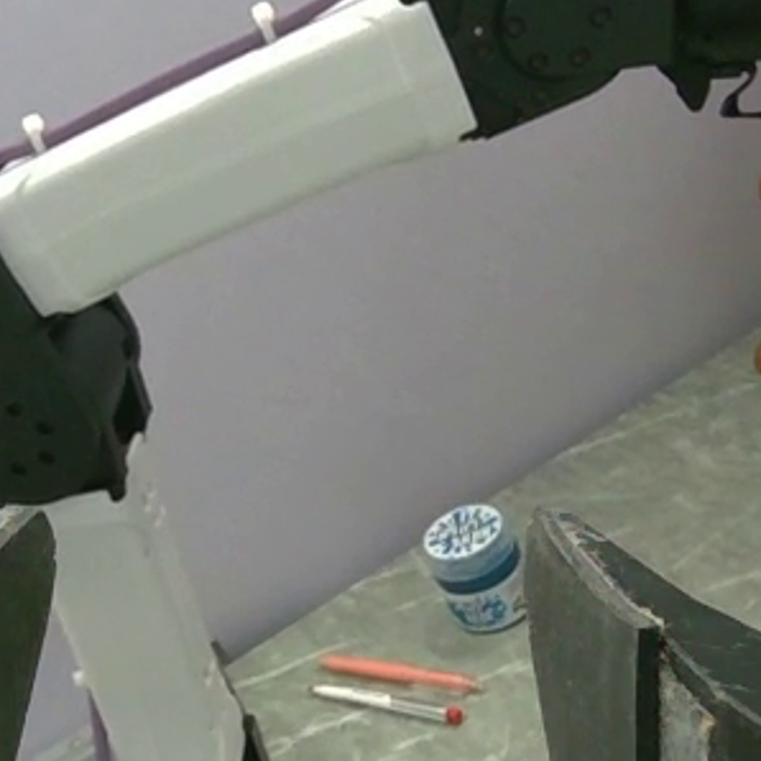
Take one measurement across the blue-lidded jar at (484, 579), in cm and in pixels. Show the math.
Real span: about 9.2 cm
Edges: (450, 512), (509, 628)
Span in the image = sqrt((509 - 450)^2 + (628 - 512)^2) = 130 px
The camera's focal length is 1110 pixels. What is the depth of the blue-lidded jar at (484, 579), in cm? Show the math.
Distance from the camera = focal length * real span / span in the image = 1110 * 9.2 / 130 = 78.6 cm
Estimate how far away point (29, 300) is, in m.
0.421
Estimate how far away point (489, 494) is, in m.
0.955
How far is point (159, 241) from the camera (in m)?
0.406
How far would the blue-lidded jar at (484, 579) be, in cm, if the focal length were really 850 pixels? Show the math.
Distance from the camera = focal length * real span / span in the image = 850 * 9.2 / 130 = 60.2 cm
